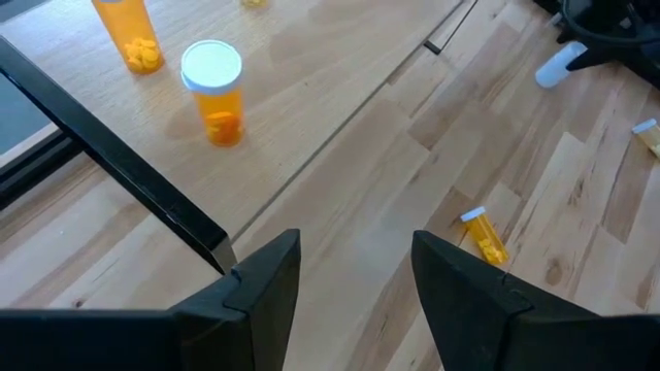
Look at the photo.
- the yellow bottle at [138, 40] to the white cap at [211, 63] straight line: 7 cm
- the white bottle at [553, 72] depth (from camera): 46 cm
